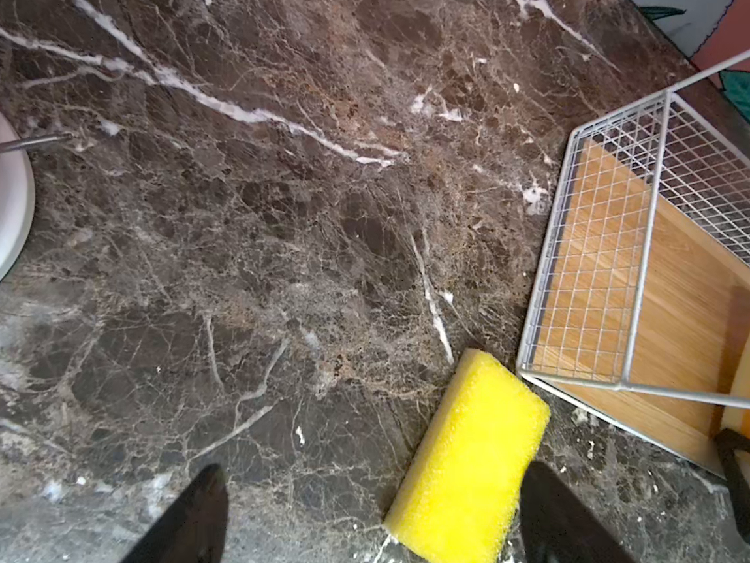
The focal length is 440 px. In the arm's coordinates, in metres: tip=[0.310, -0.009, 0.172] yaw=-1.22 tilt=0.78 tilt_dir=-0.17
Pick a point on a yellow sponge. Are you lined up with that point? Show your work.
Yellow sponge: pixel (450, 513)
Spot straight below the gripper: (234, 392)
Gap right in the picture ~ 0.125 m
Gap up in the picture ~ -0.070 m
Picture right, in the arm's axes = (cos(yaw), sin(yaw)) = (cos(-1.22), sin(-1.22)) = (0.344, -0.939)
Picture up, in the arm's axes = (-sin(yaw), cos(yaw)) = (0.939, 0.344)
Move = gap right * picture right + gap up * picture up = 0.125 * (0.344, -0.939) + (-0.070) * (0.939, 0.344) = (-0.023, -0.141) m
Goal = tip + move = (0.310, -0.009) + (-0.023, -0.141) = (0.287, -0.150) m
Length of the move = sqrt((-0.023)**2 + (-0.141)**2) = 0.143 m
Lined up (within 0.02 m)? 0.143 >= 0.02, so no
